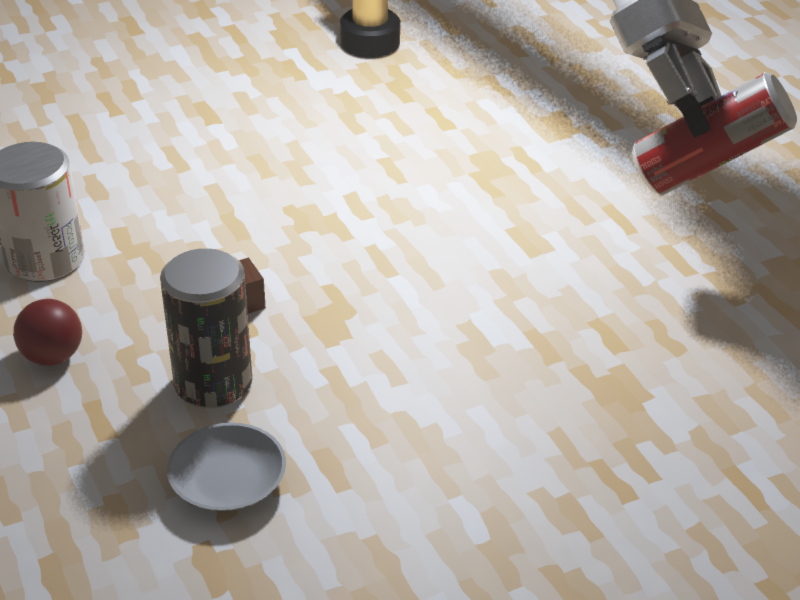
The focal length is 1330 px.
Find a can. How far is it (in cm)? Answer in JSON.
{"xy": [725, 139], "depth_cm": 112.3}
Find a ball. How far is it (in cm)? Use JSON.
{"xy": [47, 332], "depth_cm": 110.4}
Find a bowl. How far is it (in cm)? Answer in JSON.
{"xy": [226, 466], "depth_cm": 105.0}
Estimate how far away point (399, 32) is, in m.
1.555
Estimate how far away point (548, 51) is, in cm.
156.9
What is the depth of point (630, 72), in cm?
153.5
